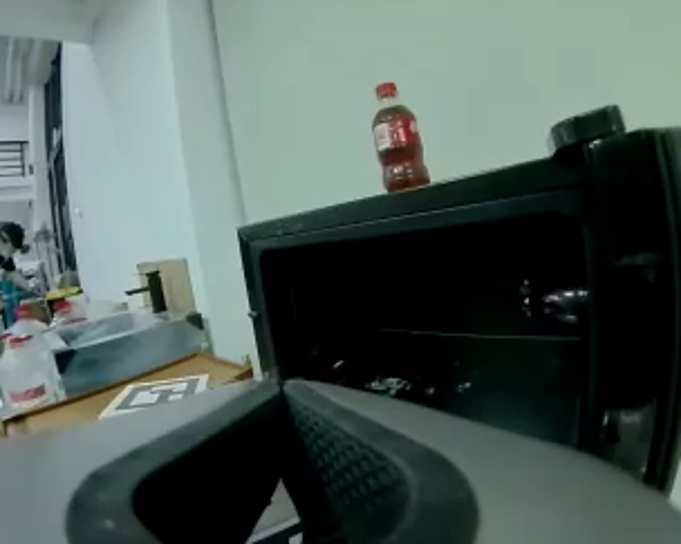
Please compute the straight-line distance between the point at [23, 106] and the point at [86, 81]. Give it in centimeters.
459.4 cm or so.
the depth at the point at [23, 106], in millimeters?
3890 mm, roughly.
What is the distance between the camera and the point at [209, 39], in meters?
I'd say 1.124 m.
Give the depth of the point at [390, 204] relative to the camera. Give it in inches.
Its depth is about 10.4 in.
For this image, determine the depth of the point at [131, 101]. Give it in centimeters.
Its depth is about 129.3 cm.
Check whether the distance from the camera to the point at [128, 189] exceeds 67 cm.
Yes
